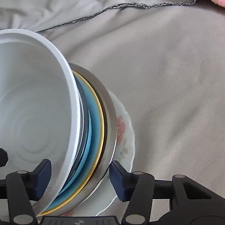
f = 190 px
Of pixel (x=123, y=17) and pixel (x=165, y=175), the one with the larger depth is pixel (x=123, y=17).
In the comparison between pixel (x=138, y=21) and the tilted white bowl located at (x=5, y=99), the closer to the camera is the tilted white bowl located at (x=5, y=99).
Pixel (x=114, y=21) has a depth from the camera of 349 mm.
The actual distance between pixel (x=123, y=17) and pixel (x=198, y=121) is close to 251 mm.
Pixel (x=198, y=121) appears at a camera distance of 223 mm.
The Euclidean distance from pixel (x=165, y=175) to the tilted white bowl located at (x=5, y=99) measures 185 mm.
